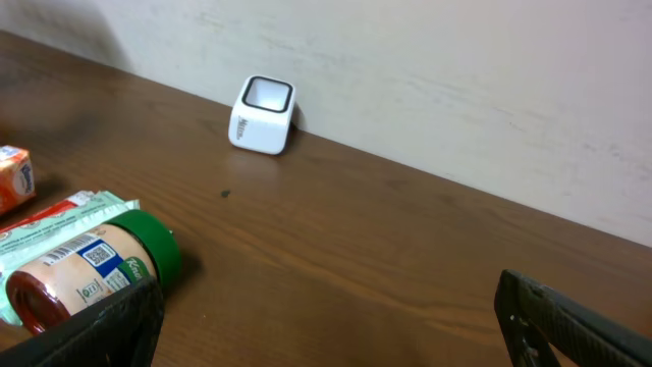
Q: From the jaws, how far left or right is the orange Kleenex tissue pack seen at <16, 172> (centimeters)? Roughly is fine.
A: To line the gripper up with the orange Kleenex tissue pack seen at <16, 172>, it needs to move 27 cm left.
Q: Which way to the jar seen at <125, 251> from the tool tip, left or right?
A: Aligning the TCP with the jar seen at <125, 251> requires a shift to the left.
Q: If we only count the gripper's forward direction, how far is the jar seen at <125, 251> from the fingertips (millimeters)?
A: The remaining forward travel before the fingers are even with the jar seen at <125, 251> is 109 mm.
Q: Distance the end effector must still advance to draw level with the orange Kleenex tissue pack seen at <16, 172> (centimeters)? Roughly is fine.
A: Along the tool axis, the orange Kleenex tissue pack seen at <16, 172> sits beyond the tool tip by 19 cm.
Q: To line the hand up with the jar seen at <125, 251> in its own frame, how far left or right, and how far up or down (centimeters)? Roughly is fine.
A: In gripper coordinates, pointing the fingers straight at the jar seen at <125, 251> calls for a shift of 13 cm left and 6 cm down.
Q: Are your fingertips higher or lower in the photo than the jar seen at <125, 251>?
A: The fingertips are lower in the photo.
